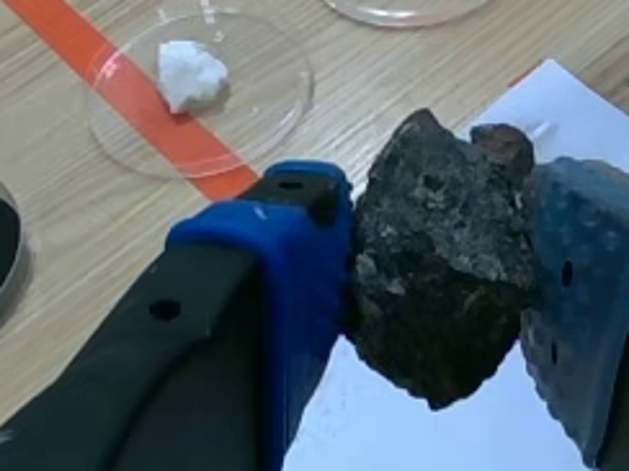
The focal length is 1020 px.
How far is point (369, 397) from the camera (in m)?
0.320
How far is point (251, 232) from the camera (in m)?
0.106
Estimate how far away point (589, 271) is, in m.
0.108
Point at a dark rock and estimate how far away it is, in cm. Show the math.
Position in the image: (442, 250)
Endpoints: (355, 253), (535, 269)
Span in the image = √((535 - 355)² + (269 - 253)²) = 181 px
Real span ≈ 2.1 cm
Distance = focal length × real span / span in the image = 1020 × 2.1 / 181 = 11.8 cm
